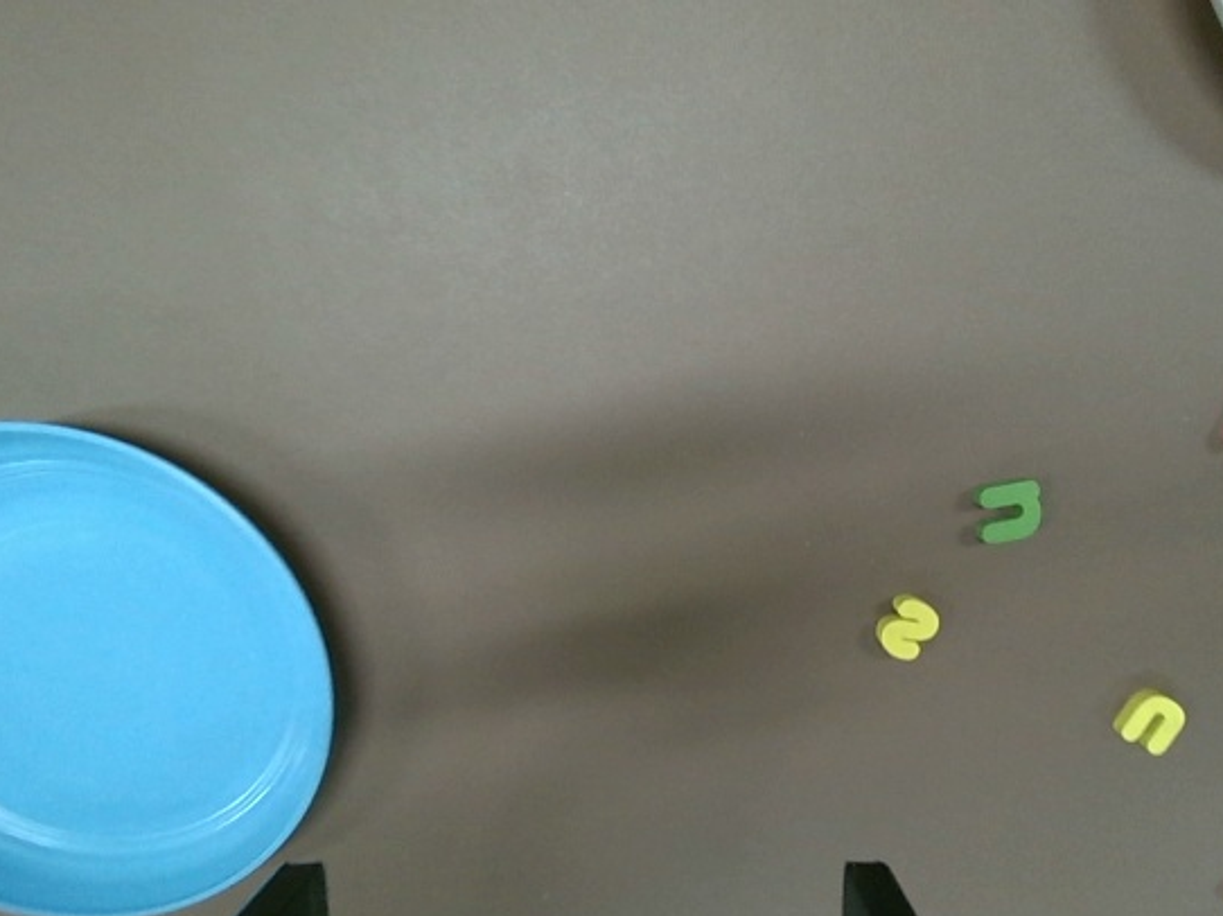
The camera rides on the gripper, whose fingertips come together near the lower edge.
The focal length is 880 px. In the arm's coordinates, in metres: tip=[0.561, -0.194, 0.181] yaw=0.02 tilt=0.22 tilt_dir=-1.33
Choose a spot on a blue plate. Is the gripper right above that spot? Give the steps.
Blue plate: pixel (122, 666)
Where the gripper would land: (592, 569)
Gap right in the image ≈ -0.183 m
Gap up in the image ≈ -0.030 m
Image right, in the arm's axes = (cos(yaw), sin(yaw)) = (cos(0.02), sin(0.02)) = (1.000, 0.020)
Image up, in the arm's axes = (-sin(yaw), cos(yaw)) = (-0.020, 1.000)
Move = gap right × image right + gap up × image up = -0.183 × (1.000, 0.020) + (-0.030) × (-0.020, 1.000) = (-0.182, -0.034) m
New position = tip + move = (0.561, -0.194) + (-0.182, -0.034) = (0.379, -0.228) m
Length of the move = √((-0.182)² + (-0.034)²) = 0.185 m
Lined up (within 0.02 m)? 0.185 ≥ 0.02, so no
